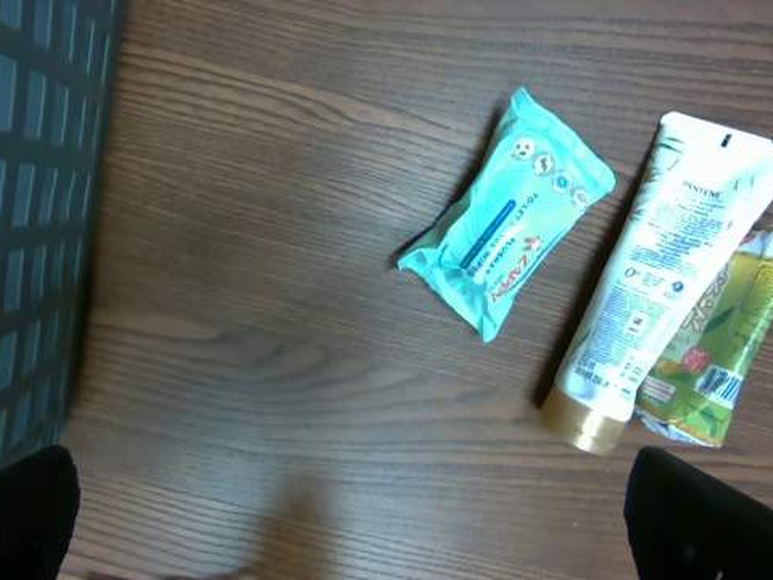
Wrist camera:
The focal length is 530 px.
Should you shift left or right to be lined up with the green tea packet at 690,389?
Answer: right
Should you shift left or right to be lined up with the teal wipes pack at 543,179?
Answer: right
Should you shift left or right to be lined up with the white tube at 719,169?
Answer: right
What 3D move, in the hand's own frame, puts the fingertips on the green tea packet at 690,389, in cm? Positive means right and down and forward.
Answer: (20.3, 11.2, 17.7)
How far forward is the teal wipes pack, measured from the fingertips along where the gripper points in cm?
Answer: 23.2
